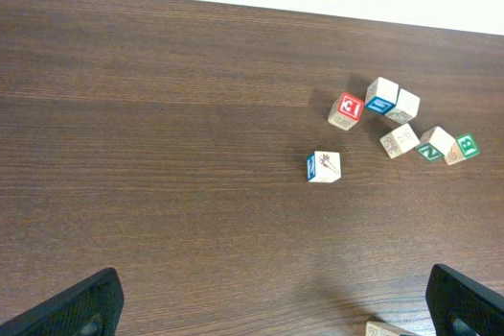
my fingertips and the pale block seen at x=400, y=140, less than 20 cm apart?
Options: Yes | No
No
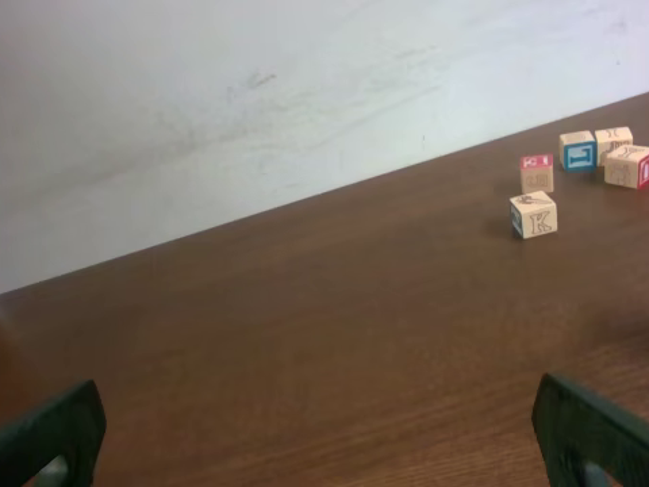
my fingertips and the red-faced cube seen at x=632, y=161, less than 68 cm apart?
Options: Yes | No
Yes
